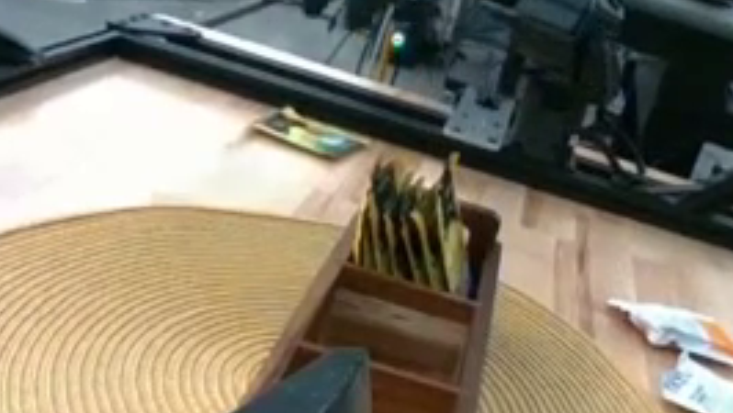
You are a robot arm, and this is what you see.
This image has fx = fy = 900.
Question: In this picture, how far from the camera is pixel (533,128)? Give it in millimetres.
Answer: Roughly 760 millimetres.

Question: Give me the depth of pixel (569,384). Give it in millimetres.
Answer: Roughly 473 millimetres.

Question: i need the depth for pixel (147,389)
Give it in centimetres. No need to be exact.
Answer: Roughly 39 centimetres.

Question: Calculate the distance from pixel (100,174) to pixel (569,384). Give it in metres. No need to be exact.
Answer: Roughly 0.31 metres.

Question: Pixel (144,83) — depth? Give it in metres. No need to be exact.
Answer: Roughly 0.75 metres.

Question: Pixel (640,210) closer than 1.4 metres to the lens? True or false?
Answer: True.

